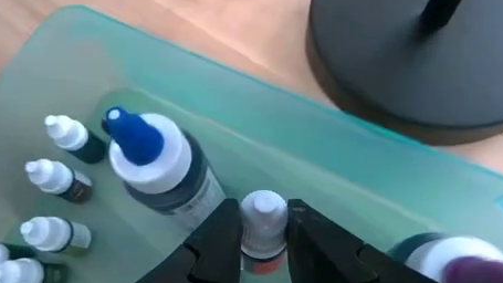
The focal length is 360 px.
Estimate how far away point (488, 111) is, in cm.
18.7
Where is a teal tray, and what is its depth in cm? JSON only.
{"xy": [394, 188], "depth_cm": 20.4}
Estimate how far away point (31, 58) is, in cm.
27.0
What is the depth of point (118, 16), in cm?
27.4
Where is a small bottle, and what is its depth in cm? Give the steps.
Position in the image: (60, 181)
Opposite edges: (51, 193), (65, 166)
Size in the image = √((65 − 51)² + (193 − 166)²) = 30 px
Actual size ≈ 1.7 cm
Depth = focal length × actual size / size in the image = 360 × 1.7 / 30 = 20.4 cm
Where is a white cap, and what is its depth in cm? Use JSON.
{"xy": [263, 205], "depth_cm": 9.8}
